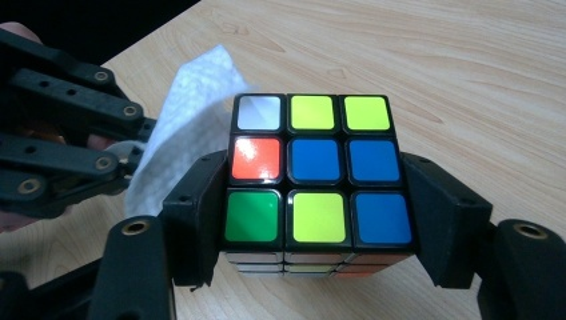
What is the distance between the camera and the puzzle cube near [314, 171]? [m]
0.080
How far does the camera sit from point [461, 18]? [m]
0.267
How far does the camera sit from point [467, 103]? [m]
0.211
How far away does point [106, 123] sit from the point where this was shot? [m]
0.126
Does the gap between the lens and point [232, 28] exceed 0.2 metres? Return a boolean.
True
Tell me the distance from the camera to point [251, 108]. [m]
0.089
